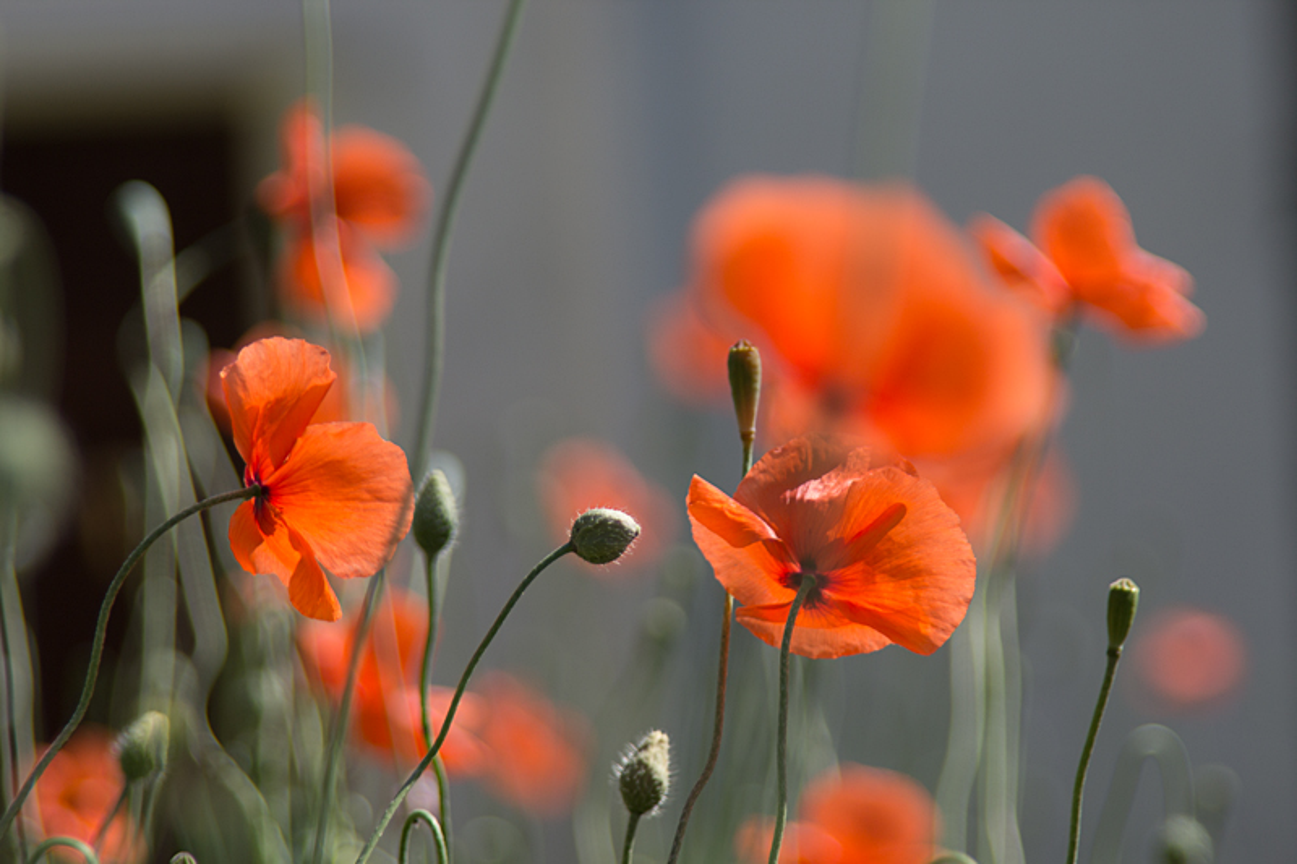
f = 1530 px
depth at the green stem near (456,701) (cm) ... 25
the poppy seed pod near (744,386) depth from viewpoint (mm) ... 290
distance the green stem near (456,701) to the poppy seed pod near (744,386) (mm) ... 82
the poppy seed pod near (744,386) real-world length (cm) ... 2
